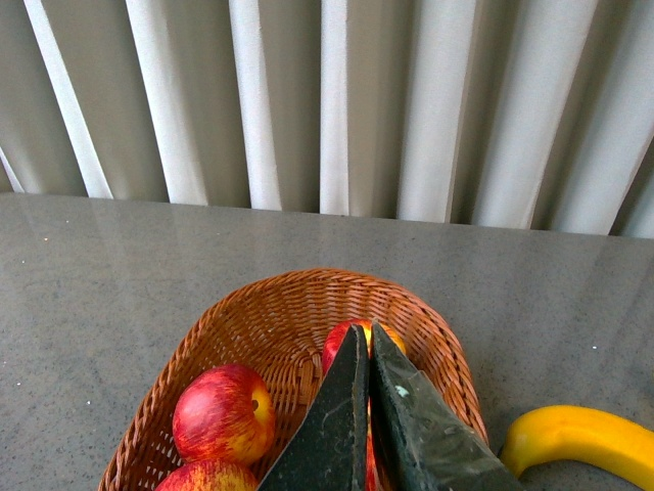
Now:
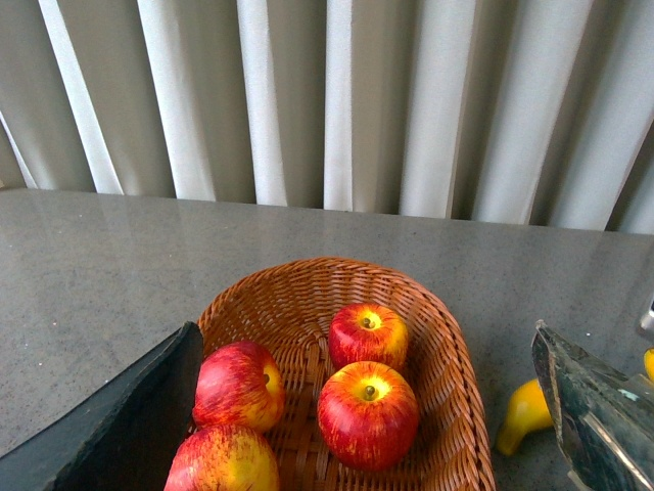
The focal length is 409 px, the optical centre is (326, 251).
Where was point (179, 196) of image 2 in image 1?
[171, 201]
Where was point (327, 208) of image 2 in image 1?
[323, 212]
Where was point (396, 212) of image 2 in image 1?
[394, 216]
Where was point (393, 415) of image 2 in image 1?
hidden
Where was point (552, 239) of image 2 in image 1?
[555, 245]
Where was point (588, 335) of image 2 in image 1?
[594, 348]
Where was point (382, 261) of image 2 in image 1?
[379, 269]
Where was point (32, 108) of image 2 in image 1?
[16, 110]
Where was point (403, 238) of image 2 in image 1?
[401, 244]
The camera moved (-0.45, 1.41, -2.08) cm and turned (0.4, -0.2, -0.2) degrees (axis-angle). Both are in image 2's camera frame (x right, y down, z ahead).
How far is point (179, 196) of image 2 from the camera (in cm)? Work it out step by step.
Match in image 1: (171, 201)
Lens distortion: small
Corrected for the turn = (171, 201) rotated by (-0.4, 0.2, 0.2) degrees = (173, 203)
Shift in y = 203 - 196 = 7 px, too small to triangulate
Estimated depth ≈ 73.8 cm
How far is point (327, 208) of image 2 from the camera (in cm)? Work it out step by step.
Match in image 1: (323, 212)
Lens distortion: small
Corrected for the turn = (323, 212) rotated by (-0.4, 0.2, 0.2) degrees = (325, 215)
Shift in y = 215 - 208 = 7 px, too small to triangulate
Estimated depth ≈ 70.9 cm
